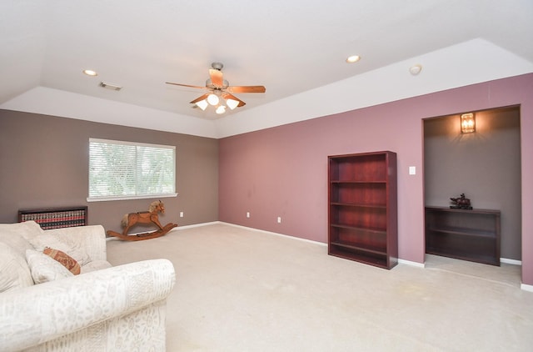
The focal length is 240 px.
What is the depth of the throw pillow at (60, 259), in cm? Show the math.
Opposite edges: (44, 247), (80, 273)
True size ≈ 32.1 cm
Size in the image = √((80 − 44)² + (273 − 247)²) = 44 px
Depth = focal length × true size / size in the image = 240 × 32.1 / 44 = 175.1 cm
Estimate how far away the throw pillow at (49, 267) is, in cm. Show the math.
Opposite edges: (30, 274), (73, 274)
True size ≈ 24.4 cm
Size in the image = 73 − 30 = 43 px
Depth = focal length × true size / size in the image = 240 × 24.4 / 43 = 136.2 cm
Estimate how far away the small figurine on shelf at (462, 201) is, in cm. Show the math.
Opposite edges: (449, 206), (472, 206)
True size ≈ 35.3 cm
Size in the image = 472 − 449 = 23 px
Depth = focal length × true size / size in the image = 240 × 35.3 / 23 = 368.3 cm
